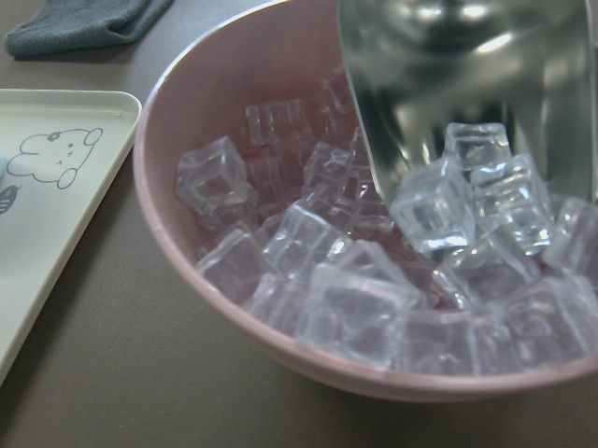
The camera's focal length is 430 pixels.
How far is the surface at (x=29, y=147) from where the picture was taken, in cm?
Approximately 32.8 centimeters
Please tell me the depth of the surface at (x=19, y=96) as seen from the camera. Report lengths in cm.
Approximately 36.2 centimeters
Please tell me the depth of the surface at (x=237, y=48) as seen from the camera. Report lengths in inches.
Approximately 8.6 inches
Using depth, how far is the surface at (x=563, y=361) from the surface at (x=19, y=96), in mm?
Approximately 420 millimeters
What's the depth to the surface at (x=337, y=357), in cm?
Approximately 9.3 centimeters
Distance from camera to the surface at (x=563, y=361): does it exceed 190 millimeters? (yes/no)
No
